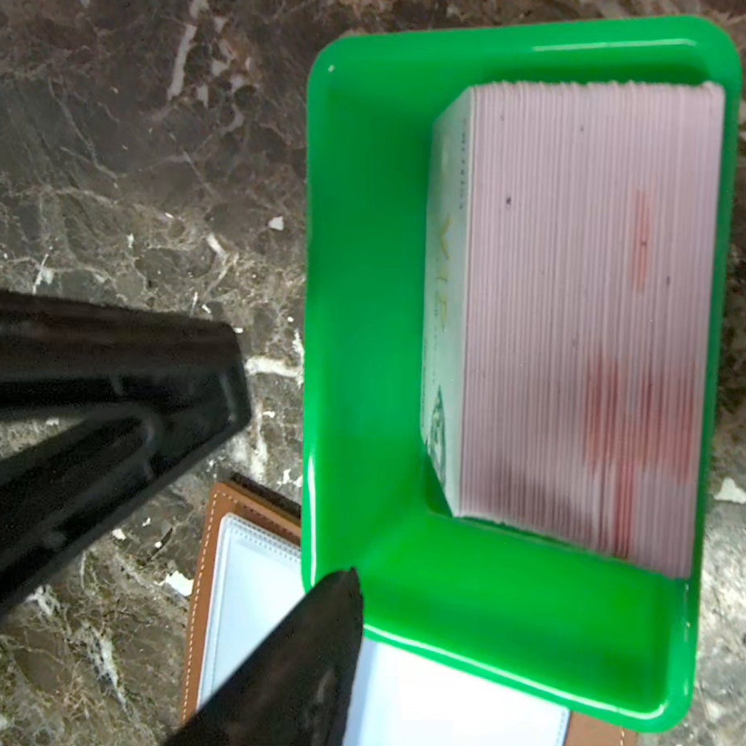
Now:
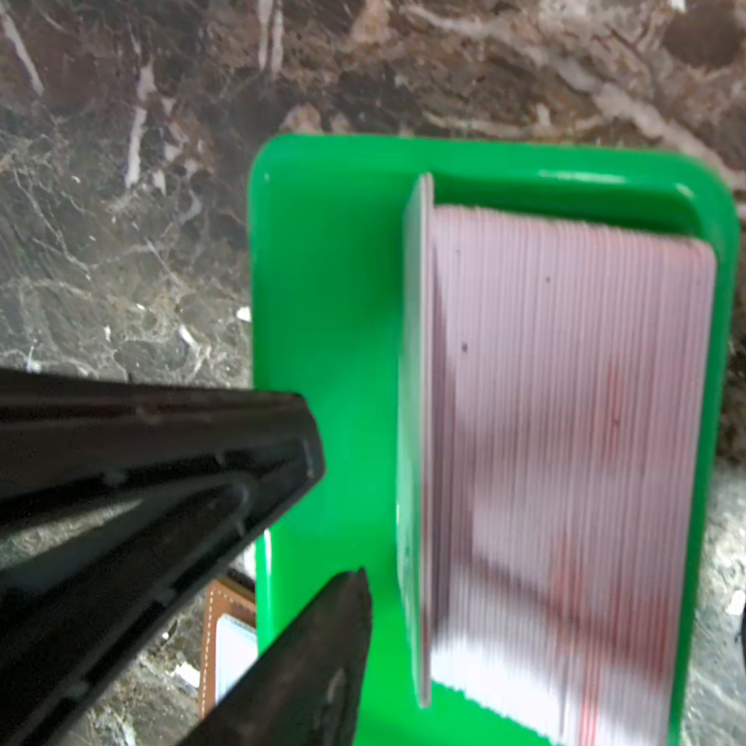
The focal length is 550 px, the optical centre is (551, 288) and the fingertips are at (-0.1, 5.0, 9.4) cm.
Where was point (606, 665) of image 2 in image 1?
[640, 466]
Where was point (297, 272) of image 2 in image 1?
[349, 168]
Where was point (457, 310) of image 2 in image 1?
[501, 168]
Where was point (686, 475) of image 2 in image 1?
[704, 290]
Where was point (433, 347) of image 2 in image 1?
[479, 205]
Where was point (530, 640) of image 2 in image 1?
[566, 456]
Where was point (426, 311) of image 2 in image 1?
[473, 174]
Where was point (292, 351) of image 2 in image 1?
[340, 245]
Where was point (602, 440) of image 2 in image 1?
[632, 261]
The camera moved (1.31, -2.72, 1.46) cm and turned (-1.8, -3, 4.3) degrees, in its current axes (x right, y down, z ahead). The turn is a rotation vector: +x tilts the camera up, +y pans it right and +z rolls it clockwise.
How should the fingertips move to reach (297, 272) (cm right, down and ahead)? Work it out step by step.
In image 1: (349, 168)
Lens distortion: small
Without the rotation = (349, 168) rotated by (1.8, 3, -4.3) degrees = (371, 166)
Shift in y = 166 − 272 = -106 px
Pixels from centre = 166 − 288 = -122 px
Depth = (focal length × move down − pixels from centre × move ahead) / shift = (550 × (-2.72) − (-122) × 1.46) / (-106) = (-1496 − (-178.12)) / (-106) = -1317.88 / (-106) = 12.4 cm
Right of the camera = (x − centre x) × depth / focal length = (297 − 551) × 12.4 / 550 = -5.7 cm
Down from the camera = (y − centre y) × depth / focal length = (272 − 288) × 12.4 / 550 = -0.4 cm
Offset = (right, down, depth) − fingertips = (-5.7, -0.4, 12.4) − (-0.1, 5.0, 9.4) = (-5.6, -5.4, 3.0) cm
Between the fingers? no
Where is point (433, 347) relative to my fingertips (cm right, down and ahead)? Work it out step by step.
In image 1: (479, 205)
Lens distortion: small
Without the rotation = (479, 205) rotated by (1.8, 3, -4.3) degrees = (501, 192)
Shift in y = 192 − 347 = -155 px
Pixels from centre = 192 − 288 = -96 px
Depth = (focal length × move down − pixels from centre × move ahead) / shift = (550 × (-2.72) − (-96) × 1.46) / (-155) = (-1496 − (-140.16)) / (-155) = -1355.84 / (-155) = 8.7 cm
Right of the camera = (x − centre x) × depth / focal length = (433 − 551) × 8.7 / 550 = -1.9 cm
Down from the camera = (y − centre y) × depth / focal length = (347 − 288) × 8.7 / 550 = 0.9 cm
Offset = (right, down, depth) − fingertips = (-1.9, 0.9, 8.7) − (-0.1, 5.0, 9.4) = (-1.8, -4.1, -0.7) cm
Between the fingers? no
